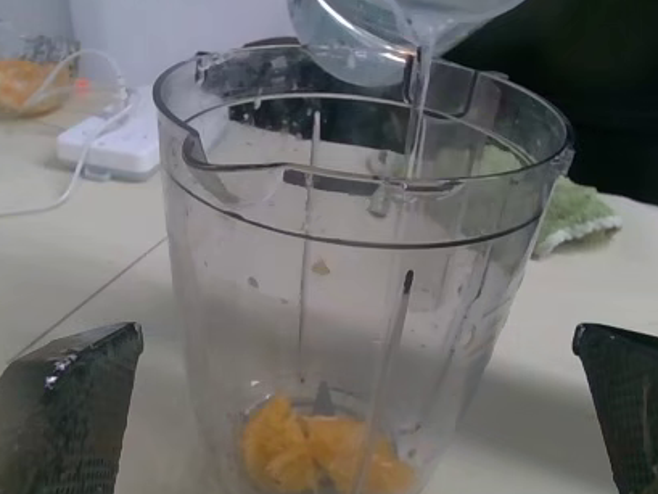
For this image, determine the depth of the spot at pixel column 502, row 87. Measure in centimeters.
About 22.2 cm from the camera.
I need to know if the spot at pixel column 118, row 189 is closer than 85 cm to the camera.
Yes
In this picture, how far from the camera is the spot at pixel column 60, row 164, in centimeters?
That's 53.7 cm.
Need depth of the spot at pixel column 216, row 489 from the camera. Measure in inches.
10.6 in.
